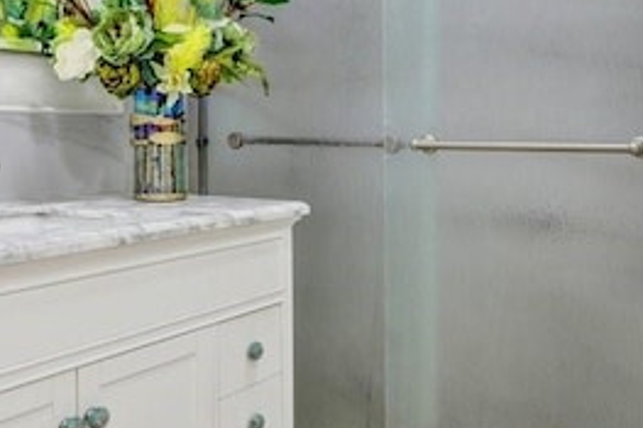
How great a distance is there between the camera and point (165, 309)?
150 cm

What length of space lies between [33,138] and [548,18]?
3.84 ft

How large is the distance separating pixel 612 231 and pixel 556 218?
13 centimetres

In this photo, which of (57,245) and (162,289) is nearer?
(57,245)

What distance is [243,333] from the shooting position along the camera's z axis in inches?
65.8

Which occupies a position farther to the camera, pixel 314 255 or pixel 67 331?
pixel 314 255

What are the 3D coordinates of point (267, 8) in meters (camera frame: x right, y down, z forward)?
(-0.14, -0.56, 2.13)

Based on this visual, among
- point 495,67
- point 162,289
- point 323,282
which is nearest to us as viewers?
point 162,289

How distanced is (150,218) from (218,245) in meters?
0.15

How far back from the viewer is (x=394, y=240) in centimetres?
197

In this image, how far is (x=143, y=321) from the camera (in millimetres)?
1458

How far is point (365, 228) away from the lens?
6.64 ft

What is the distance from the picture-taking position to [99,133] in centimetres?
201

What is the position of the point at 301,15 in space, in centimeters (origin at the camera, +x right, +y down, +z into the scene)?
(-5, -52, 207)

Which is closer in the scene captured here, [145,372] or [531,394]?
[145,372]

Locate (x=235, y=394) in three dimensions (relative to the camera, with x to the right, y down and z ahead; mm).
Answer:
(-156, 348, 1662)

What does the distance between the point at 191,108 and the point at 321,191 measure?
0.45 m

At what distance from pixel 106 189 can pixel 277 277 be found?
0.55 metres

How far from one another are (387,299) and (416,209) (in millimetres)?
245

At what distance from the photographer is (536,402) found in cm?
179

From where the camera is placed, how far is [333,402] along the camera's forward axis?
7.02 feet

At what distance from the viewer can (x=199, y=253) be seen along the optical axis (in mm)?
1556

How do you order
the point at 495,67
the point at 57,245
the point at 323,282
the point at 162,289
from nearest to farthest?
the point at 57,245, the point at 162,289, the point at 495,67, the point at 323,282
